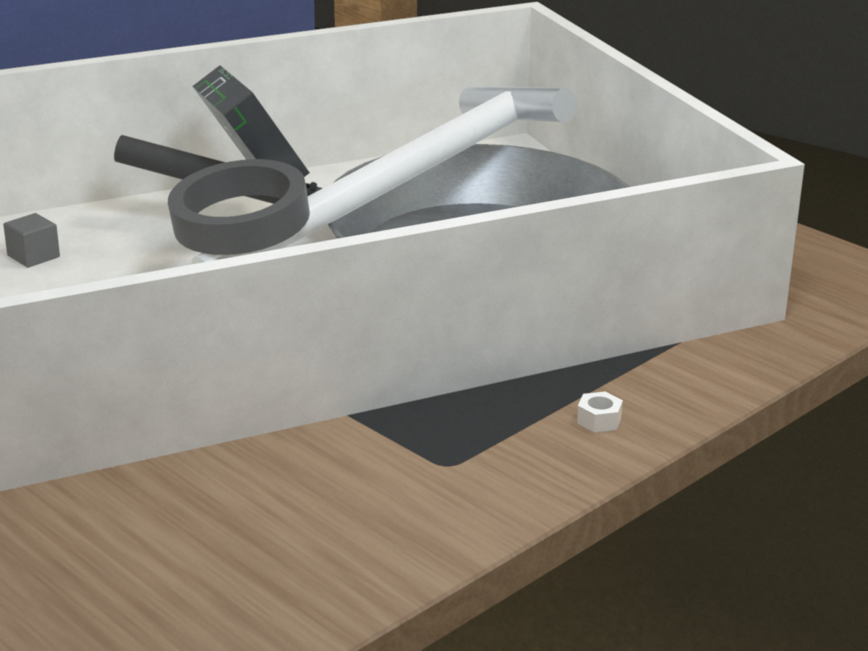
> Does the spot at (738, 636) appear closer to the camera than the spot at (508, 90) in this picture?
no
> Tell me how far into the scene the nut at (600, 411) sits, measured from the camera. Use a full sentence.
Seen from the camera, the nut at (600, 411) lies at a depth of 3 feet.
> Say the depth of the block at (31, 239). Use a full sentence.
Seen from the camera, the block at (31, 239) lies at a depth of 4 feet.
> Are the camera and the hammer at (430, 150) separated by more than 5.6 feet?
no
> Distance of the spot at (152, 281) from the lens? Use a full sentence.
The camera is separated from the spot at (152, 281) by 3 feet.
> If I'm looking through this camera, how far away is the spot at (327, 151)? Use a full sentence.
The spot at (327, 151) is at a depth of 5 feet.
